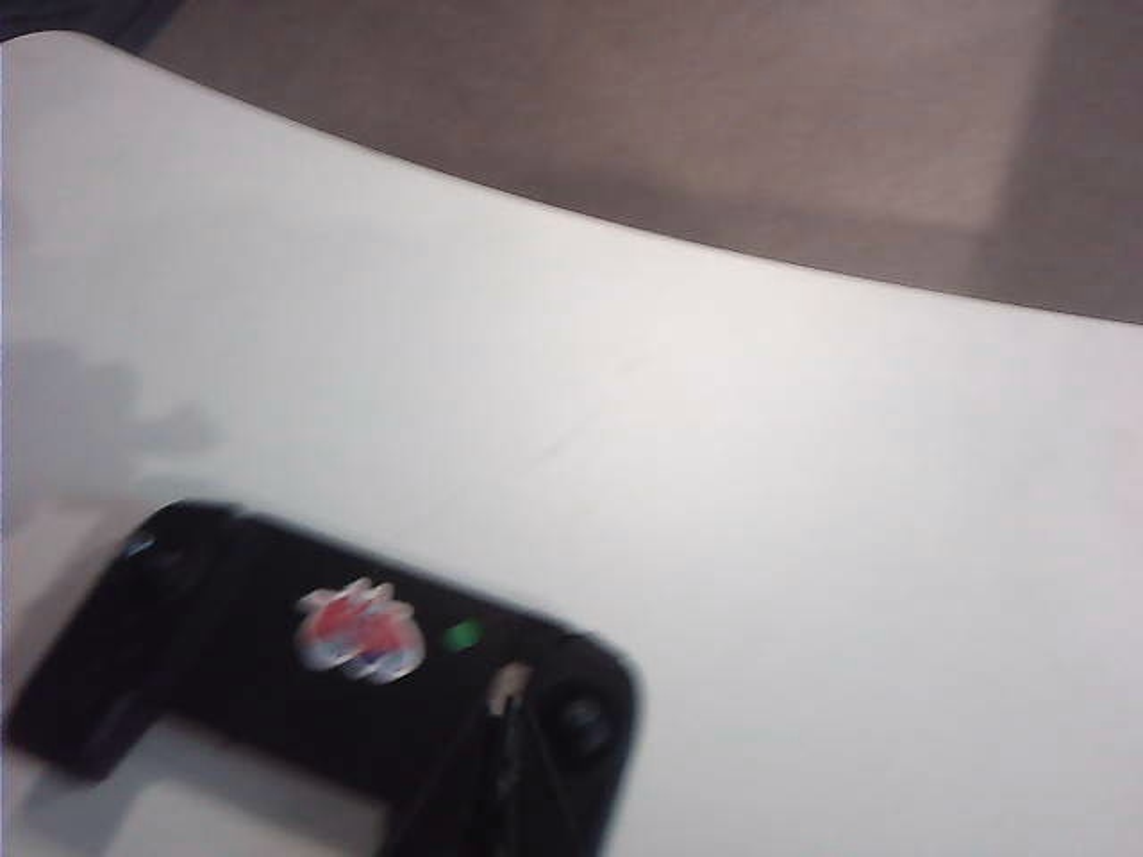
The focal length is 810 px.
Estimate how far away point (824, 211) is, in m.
1.22
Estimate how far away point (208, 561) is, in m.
0.31
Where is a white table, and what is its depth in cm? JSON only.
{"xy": [750, 447], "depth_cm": 36.0}
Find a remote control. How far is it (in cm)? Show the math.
Location: (322, 663)
Edge pixels: (74, 618), (619, 776)
Span in the image = √((619 - 74)² + (776 - 618)²) = 567 px
True span ≈ 20.6 cm
Distance from the camera = focal length · true span / span in the image = 810 · 20.6 / 567 = 29.4 cm
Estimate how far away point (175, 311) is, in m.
0.40
